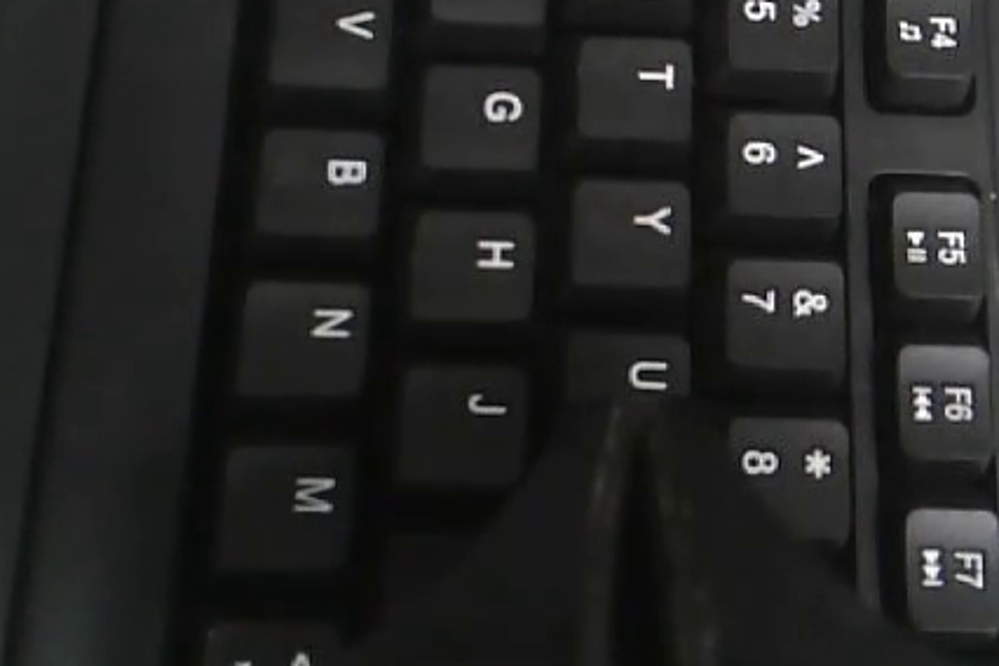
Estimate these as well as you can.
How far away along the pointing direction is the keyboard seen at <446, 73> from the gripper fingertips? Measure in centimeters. 4.3 centimeters
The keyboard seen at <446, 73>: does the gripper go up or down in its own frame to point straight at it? up
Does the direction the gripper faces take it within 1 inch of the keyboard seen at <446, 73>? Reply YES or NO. NO
